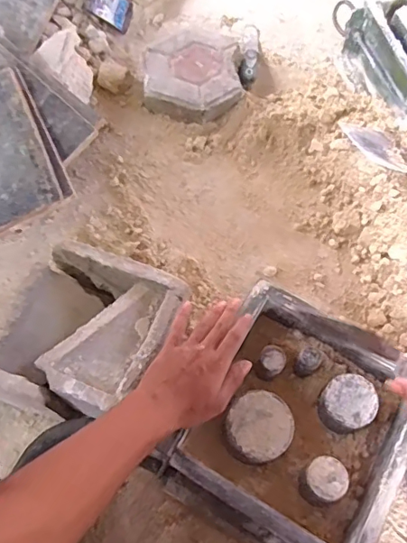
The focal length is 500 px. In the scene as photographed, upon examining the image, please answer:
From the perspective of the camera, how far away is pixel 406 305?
0.714 metres

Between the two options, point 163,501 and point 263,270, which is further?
point 263,270

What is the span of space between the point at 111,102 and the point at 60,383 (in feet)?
1.809

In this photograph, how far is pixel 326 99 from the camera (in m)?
0.901

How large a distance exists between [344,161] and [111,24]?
53.7 cm

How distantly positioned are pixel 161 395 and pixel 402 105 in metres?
0.605

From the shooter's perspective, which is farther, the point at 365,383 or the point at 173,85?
the point at 173,85

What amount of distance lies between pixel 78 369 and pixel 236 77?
575 millimetres

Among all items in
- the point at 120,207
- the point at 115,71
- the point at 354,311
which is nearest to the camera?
the point at 354,311

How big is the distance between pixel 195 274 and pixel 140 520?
0.345 meters

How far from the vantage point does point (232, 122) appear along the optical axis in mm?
872

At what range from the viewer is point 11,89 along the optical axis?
30.62 inches

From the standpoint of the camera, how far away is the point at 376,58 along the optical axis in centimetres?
87.1

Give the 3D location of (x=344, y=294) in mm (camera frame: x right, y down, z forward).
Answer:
(212, 35, 761)

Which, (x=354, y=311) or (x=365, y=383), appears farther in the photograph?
(x=354, y=311)

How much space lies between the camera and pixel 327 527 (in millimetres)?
552

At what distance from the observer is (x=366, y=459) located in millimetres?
588

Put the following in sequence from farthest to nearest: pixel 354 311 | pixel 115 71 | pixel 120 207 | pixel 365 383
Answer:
pixel 115 71 → pixel 120 207 → pixel 354 311 → pixel 365 383

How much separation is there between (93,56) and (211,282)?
0.513 metres

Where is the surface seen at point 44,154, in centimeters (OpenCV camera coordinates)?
(-23.7, -17.4, 75.0)

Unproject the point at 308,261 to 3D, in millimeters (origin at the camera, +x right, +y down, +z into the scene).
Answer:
(163, -16, 786)

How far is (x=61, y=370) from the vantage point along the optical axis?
1.981 ft

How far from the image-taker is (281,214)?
0.827 m
